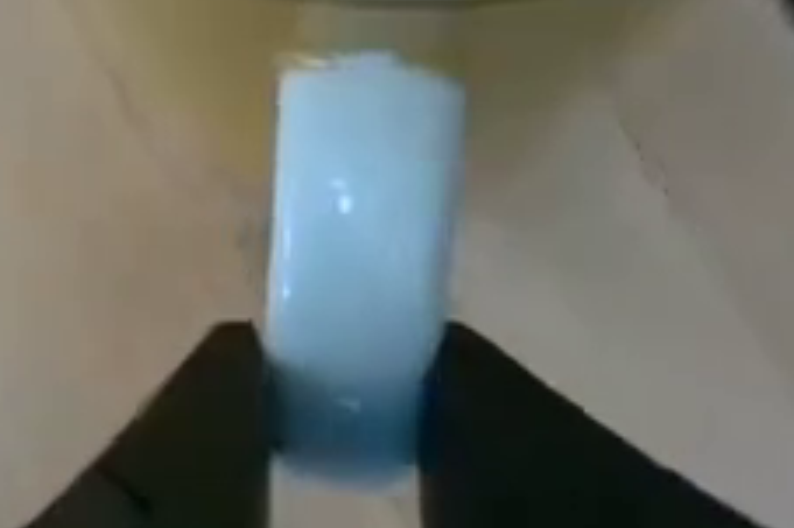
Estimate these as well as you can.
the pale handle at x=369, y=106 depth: 0.10 m.
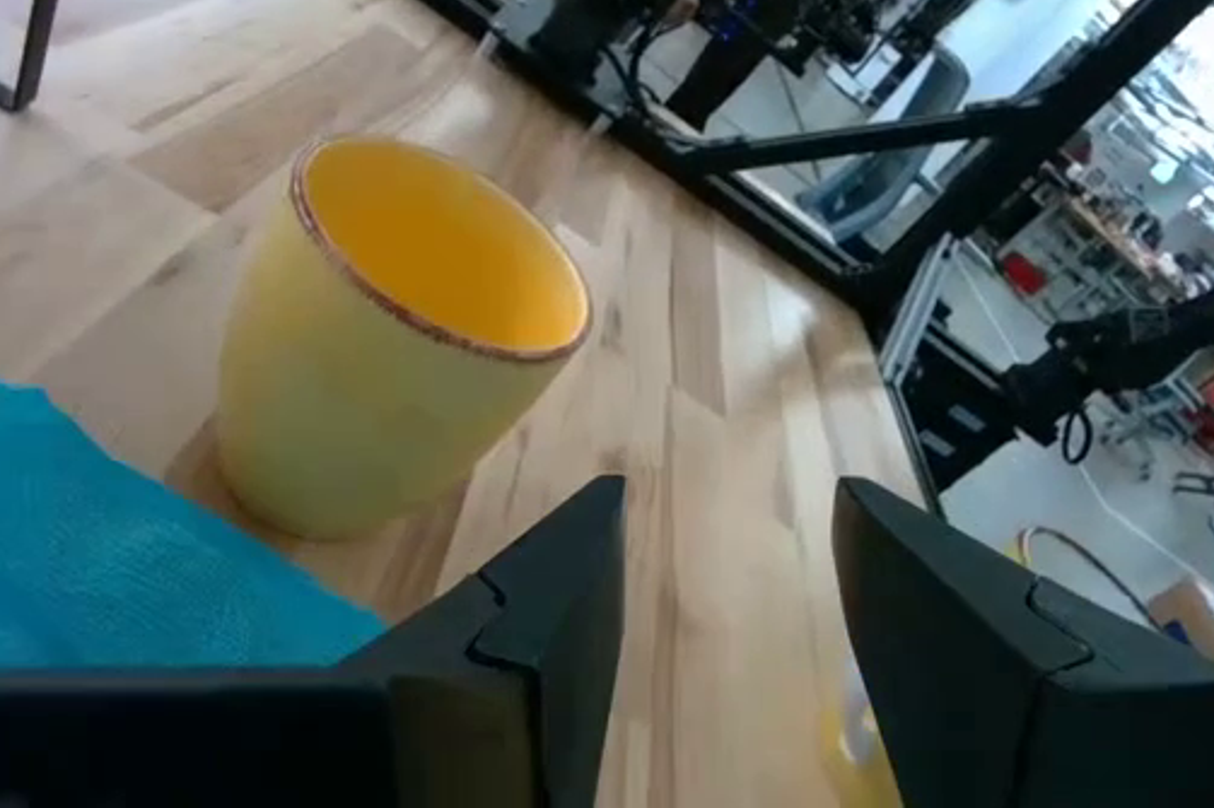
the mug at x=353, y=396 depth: 0.20 m.
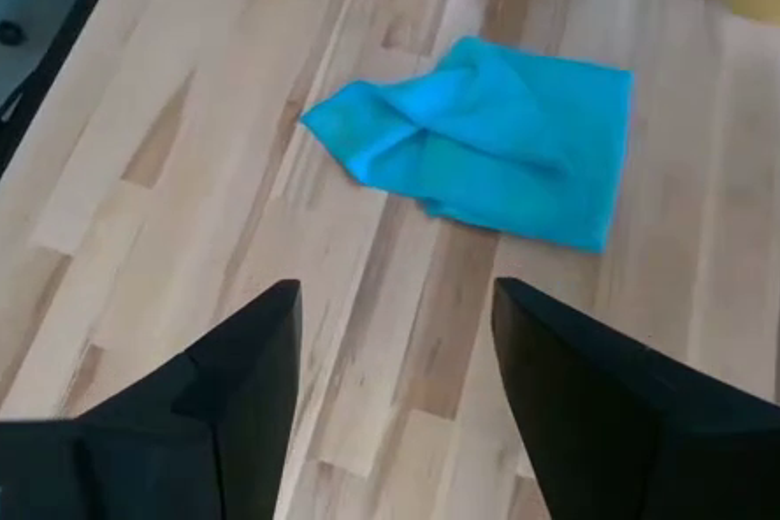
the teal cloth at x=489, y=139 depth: 0.42 m.
